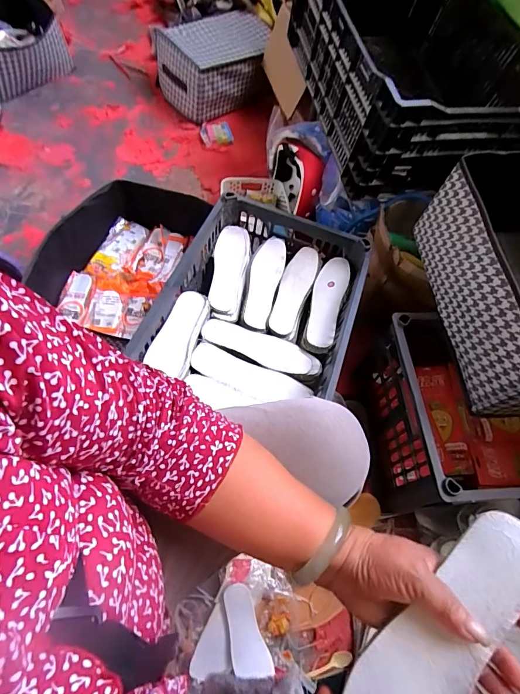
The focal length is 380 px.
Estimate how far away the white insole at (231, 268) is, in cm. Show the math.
Opposite edges: (238, 226), (219, 319)
Actual size ≈ 20.3 cm
Apparent size = √((238 − 219)² + (319 − 226)²) = 95 px
Depth = focal length × actual size ÷ apparent size = 380 × 20.3 ÷ 95 = 81.2 cm
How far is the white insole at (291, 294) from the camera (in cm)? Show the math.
Opposite edges: (309, 247), (279, 336)
Actual size ≈ 20.1 cm
Apparent size = √((309 − 279)² + (336 − 247)²) = 94 px
Depth = focal length × actual size ÷ apparent size = 380 × 20.1 ÷ 94 = 81.3 cm
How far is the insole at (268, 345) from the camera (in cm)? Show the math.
Opposite edges: (202, 326), (321, 371)
Actual size ≈ 24.8 cm
Apparent size = √((321 − 202)² + (371 − 326)²) = 127 px
Depth = focal length × actual size ÷ apparent size = 380 × 24.8 ÷ 127 = 74.2 cm
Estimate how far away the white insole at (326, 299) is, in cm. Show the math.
Opposite edges: (339, 257), (313, 352)
Actual size ≈ 20.5 cm
Apparent size = √((339 − 313)² + (352 − 257)²) = 98 px
Depth = focal length × actual size ÷ apparent size = 380 × 20.5 ÷ 98 = 79.5 cm
